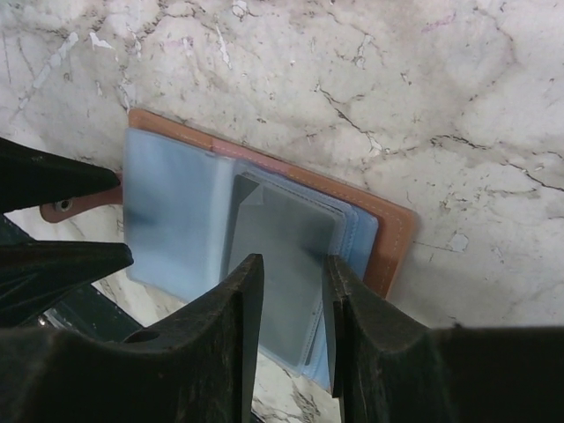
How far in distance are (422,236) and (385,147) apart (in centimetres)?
3.8

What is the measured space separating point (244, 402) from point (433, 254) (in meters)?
0.089

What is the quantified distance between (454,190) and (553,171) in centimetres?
3.2

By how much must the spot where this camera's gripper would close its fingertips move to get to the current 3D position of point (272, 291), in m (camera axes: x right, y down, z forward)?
(-0.009, 0.019, 0.033)

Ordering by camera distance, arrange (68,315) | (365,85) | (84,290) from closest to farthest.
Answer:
(365,85) → (84,290) → (68,315)

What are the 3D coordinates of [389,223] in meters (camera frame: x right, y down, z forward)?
(0.043, 0.005, 0.149)

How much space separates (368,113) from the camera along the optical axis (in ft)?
0.473

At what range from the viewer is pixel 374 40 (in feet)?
0.444

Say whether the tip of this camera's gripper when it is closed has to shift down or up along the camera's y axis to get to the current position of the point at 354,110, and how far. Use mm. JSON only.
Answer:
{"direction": "up", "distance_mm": 59}

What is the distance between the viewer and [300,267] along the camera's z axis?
0.170 metres

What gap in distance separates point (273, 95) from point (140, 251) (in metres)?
0.121

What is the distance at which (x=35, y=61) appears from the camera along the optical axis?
9.93 inches

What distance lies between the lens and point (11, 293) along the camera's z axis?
0.166 meters

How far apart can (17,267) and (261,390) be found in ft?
0.471

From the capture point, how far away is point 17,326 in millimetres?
178

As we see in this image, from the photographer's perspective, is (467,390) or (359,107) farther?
(359,107)

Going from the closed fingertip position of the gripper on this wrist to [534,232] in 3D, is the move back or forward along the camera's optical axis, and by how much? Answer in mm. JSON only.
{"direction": "back", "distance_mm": 25}

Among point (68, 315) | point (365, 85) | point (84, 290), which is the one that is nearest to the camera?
point (365, 85)

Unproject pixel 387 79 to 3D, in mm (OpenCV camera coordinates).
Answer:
(39, -48, 137)

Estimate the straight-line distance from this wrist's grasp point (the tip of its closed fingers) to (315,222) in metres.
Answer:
0.020

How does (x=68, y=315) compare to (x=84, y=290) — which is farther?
(x=68, y=315)

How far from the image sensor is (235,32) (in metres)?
0.166

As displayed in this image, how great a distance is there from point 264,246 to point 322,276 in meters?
0.033

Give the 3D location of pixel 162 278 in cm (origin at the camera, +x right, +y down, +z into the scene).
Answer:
(-6.8, 3.9, 22.5)

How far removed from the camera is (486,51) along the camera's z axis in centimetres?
11.7

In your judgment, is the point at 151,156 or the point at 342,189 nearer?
the point at 342,189

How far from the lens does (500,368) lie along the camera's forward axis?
0.099 feet
